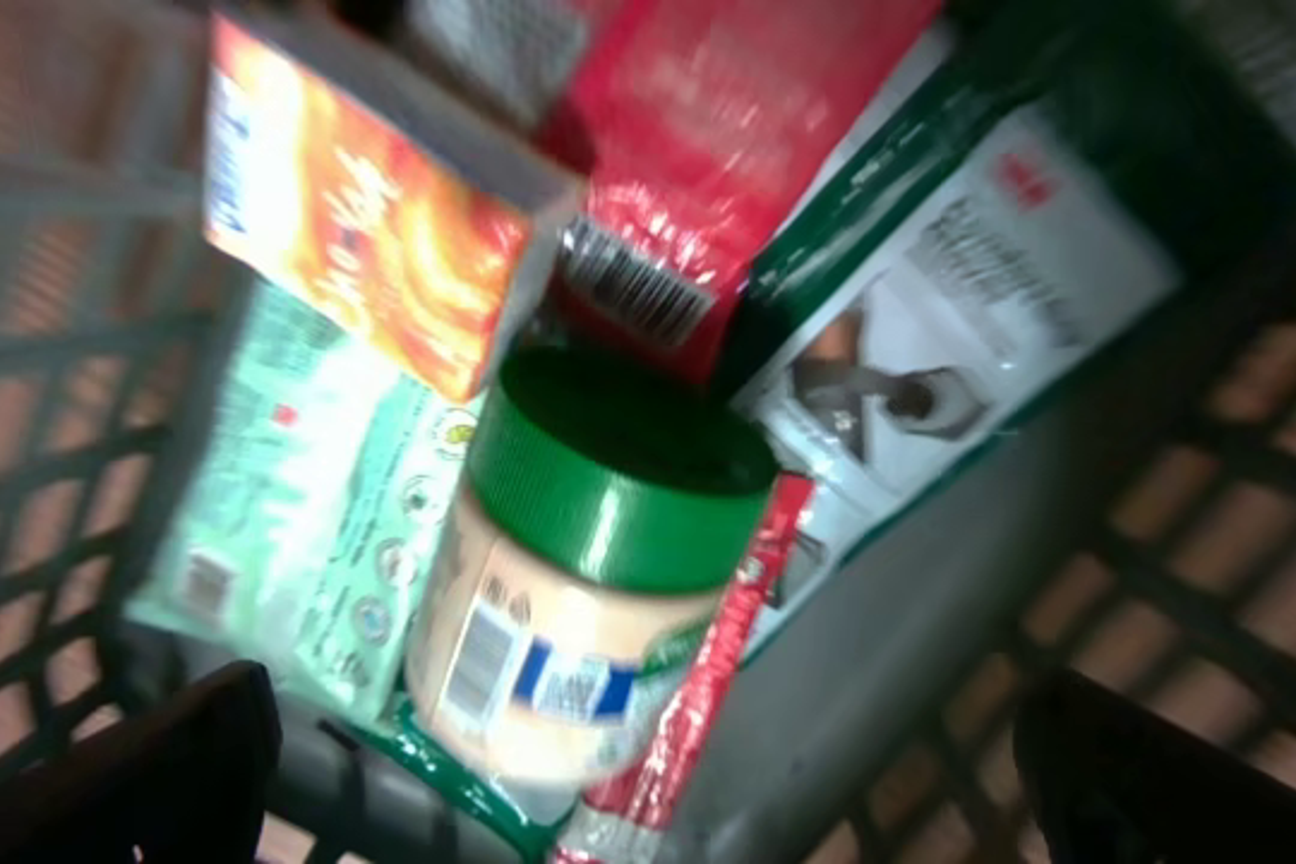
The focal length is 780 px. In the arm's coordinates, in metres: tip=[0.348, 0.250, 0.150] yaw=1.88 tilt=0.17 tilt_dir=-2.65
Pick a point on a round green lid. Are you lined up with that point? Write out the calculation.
Round green lid: pixel (620, 469)
Going straight down, the gripper lands at: (643, 535)
Offset right in the picture ≈ -0.004 m
Offset up in the picture ≈ 0.013 m
Picture right, in the arm's axes = (cos(yaw), sin(yaw)) = (cos(1.88), sin(1.88)) = (-0.304, 0.953)
Picture up, in the arm's axes = (-sin(yaw), cos(yaw)) = (-0.953, -0.304)
Move = offset right * picture right + offset up * picture up = -0.004 * (-0.304, 0.953) + 0.013 * (-0.953, -0.304) = (-0.011, -0.008) m
Target = tip + move = (0.348, 0.250) + (-0.011, -0.008) = (0.337, 0.242) m
Distance to move = sqrt((-0.011)^2 + (-0.008)^2) = 0.014 m
Lined up (within 0.02 m)? 0.014 < 0.02, so yes
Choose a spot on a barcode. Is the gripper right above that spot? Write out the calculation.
Barcode: pixel (646, 298)
Going straight down, the gripper lands at: (643, 535)
Offset right in the picture ≈ 0.000 m
Offset up in the picture ≈ 0.038 m
Picture right, in the arm's axes = (cos(yaw), sin(yaw)) = (cos(1.88), sin(1.88)) = (-0.304, 0.953)
Picture up, in the arm's axes = (-sin(yaw), cos(yaw)) = (-0.953, -0.304)
Move = offset right * picture right + offset up * picture up = 0.000 * (-0.304, 0.953) + 0.038 * (-0.953, -0.304) = (-0.036, -0.012) m
Target = tip + move = (0.348, 0.250) + (-0.036, -0.012) = (0.312, 0.238) m
Distance to move = sqrt((-0.036)^2 + (-0.012)^2) = 0.038 m
Lined up (within 0.02 m)? 0.038 >= 0.02, so no
